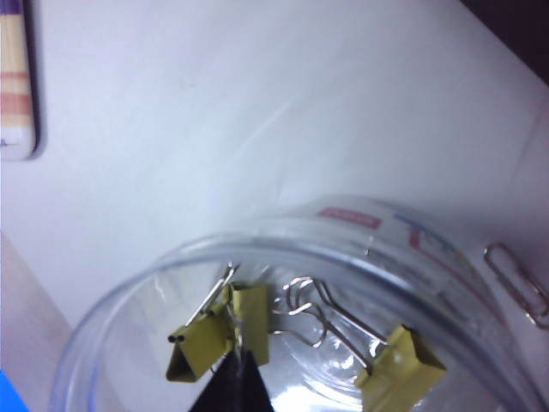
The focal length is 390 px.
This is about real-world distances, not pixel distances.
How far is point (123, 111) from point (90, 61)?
0.023 meters

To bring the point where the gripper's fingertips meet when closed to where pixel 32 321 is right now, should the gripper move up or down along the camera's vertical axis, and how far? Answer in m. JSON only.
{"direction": "down", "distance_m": 0.041}

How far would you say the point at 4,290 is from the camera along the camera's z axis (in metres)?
0.269

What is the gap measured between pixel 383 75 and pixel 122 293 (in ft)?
0.418

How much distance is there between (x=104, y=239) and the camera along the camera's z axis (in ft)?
0.517

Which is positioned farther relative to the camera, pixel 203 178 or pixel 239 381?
pixel 203 178

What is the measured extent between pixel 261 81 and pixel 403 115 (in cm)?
4.5

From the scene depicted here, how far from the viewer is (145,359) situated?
15.9 cm

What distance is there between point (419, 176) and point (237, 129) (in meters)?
0.060

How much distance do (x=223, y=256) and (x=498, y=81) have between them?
0.323 feet

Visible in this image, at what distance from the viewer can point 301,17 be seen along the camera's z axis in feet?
0.385

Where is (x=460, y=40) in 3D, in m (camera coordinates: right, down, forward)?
(0.048, -0.043, 0.104)

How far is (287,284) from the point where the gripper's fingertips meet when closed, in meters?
0.038

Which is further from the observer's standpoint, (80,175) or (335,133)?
(80,175)

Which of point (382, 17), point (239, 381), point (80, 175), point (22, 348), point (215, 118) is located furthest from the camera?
point (22, 348)

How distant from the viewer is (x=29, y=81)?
156 mm

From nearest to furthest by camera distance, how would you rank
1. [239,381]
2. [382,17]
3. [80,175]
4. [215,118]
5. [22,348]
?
[239,381], [382,17], [215,118], [80,175], [22,348]

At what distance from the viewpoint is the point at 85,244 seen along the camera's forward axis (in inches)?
6.36

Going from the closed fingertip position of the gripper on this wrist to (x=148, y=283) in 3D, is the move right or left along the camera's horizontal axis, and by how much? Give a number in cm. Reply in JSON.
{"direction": "left", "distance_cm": 4.2}

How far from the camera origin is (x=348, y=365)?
0.420 feet

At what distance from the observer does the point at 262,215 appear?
13.1cm

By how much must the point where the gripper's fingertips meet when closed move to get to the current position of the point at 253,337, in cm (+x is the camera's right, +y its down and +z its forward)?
(0.0, 0.6, 3.1)

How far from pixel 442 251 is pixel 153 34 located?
11.7cm

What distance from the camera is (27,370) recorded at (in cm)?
27.2

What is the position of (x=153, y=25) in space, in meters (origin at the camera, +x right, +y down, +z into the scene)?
(-0.043, -0.062, 0.135)

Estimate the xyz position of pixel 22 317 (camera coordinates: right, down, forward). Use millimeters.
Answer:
(-175, 76, 266)

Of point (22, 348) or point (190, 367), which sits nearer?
point (190, 367)
